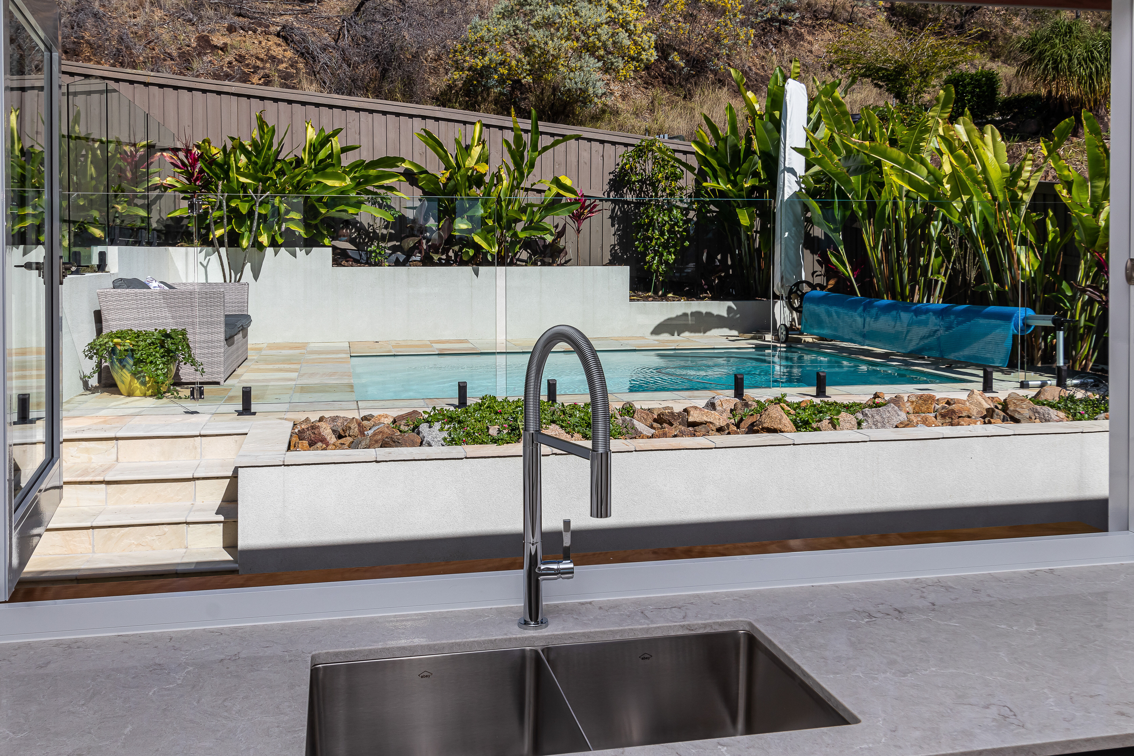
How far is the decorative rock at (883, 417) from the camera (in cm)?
443.8
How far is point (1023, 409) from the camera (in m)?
4.570
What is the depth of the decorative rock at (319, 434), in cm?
395.9
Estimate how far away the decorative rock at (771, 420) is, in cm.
406.2
